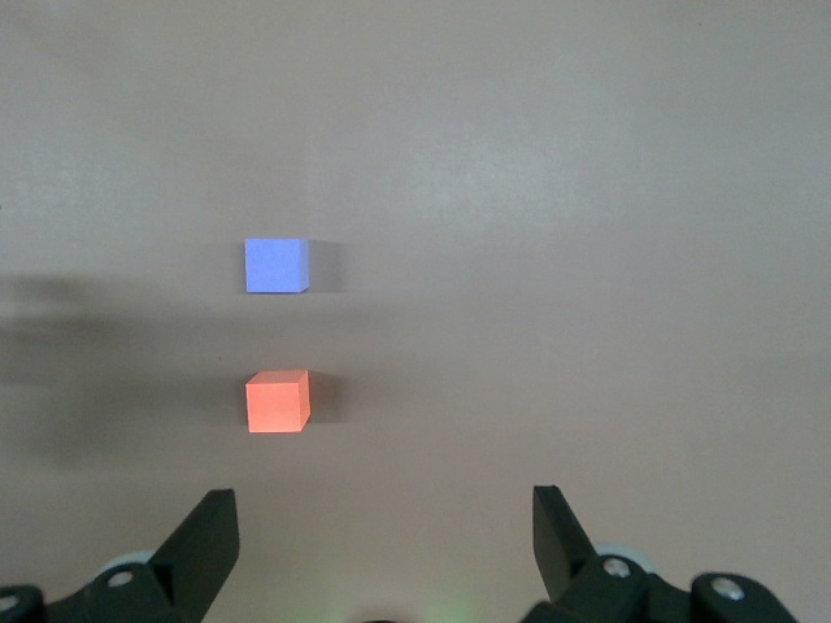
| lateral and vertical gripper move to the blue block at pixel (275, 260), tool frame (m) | 0.147 left, then 0.073 up |
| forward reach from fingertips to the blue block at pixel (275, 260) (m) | 0.417 |
